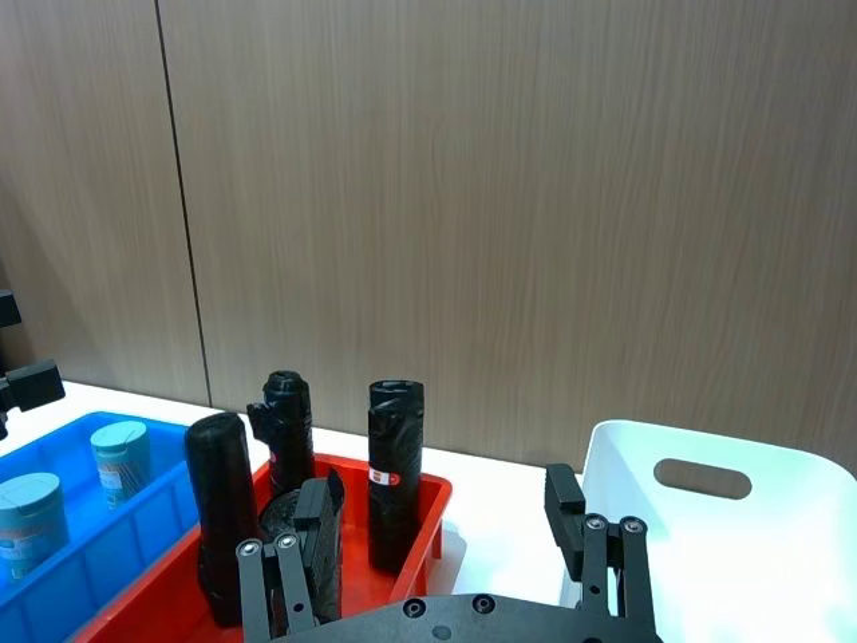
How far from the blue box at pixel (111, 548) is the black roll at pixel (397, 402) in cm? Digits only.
26
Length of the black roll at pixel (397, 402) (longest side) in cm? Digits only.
17
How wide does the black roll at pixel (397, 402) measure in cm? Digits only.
4
